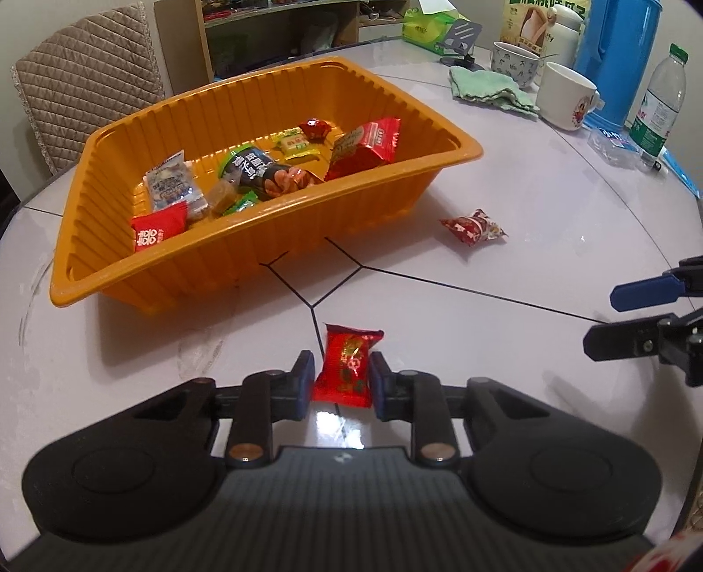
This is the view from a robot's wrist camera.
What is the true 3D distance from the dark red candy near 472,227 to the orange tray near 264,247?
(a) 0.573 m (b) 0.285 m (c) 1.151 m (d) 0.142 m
d
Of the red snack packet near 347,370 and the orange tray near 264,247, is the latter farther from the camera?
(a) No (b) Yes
b
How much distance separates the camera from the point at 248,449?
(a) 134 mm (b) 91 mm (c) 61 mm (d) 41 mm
c
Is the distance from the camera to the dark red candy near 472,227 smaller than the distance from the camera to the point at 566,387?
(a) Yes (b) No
b
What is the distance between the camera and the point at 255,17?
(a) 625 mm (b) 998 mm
b
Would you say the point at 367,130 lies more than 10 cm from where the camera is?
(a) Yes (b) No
a
